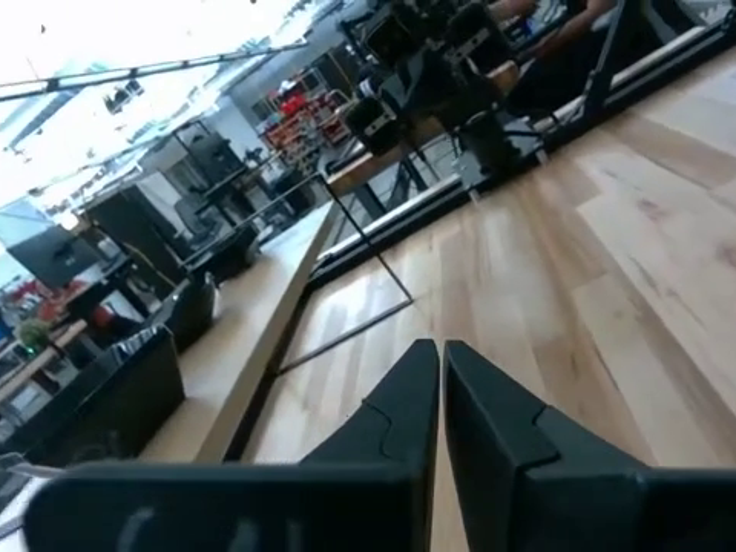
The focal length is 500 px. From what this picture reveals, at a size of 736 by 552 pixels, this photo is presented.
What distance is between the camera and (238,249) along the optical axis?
20.31 inches

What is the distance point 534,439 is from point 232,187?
5.058 m

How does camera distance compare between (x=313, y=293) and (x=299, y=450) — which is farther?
(x=313, y=293)

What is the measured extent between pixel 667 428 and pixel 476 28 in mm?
398

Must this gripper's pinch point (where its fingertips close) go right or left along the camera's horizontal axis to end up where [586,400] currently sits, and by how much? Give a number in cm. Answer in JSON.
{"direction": "right", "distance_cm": 12.0}

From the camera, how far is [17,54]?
400.4 centimetres

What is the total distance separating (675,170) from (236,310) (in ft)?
1.360

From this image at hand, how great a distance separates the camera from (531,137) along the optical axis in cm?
69.8

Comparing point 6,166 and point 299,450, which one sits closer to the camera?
point 299,450

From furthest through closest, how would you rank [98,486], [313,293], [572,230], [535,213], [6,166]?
[6,166] > [313,293] > [535,213] > [572,230] > [98,486]

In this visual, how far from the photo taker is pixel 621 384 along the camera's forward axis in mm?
296

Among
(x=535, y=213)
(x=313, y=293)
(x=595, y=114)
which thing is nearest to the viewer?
(x=535, y=213)

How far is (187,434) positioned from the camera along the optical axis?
0.245 m

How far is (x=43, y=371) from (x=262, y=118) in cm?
284.3

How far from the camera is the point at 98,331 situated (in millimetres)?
3835

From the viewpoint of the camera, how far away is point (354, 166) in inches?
71.04

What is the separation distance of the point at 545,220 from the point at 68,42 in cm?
488.1

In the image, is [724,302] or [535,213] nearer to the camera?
[724,302]

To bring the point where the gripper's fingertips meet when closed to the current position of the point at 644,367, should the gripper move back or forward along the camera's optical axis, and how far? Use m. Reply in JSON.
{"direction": "forward", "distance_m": 0.186}

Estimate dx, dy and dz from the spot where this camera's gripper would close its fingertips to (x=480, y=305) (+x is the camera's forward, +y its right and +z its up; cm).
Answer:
(36.5, 9.2, -0.9)

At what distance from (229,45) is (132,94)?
97.5cm

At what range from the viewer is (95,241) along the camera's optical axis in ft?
14.528

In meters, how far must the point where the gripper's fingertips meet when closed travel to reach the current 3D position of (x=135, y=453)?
0.213

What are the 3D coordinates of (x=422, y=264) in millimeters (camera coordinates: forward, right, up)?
(644, 72, 15)

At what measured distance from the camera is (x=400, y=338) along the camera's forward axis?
0.519m

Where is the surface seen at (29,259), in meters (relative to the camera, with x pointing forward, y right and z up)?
(4.013, -2.623, 0.124)

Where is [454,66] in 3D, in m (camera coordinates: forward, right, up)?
(0.496, 0.088, 0.211)
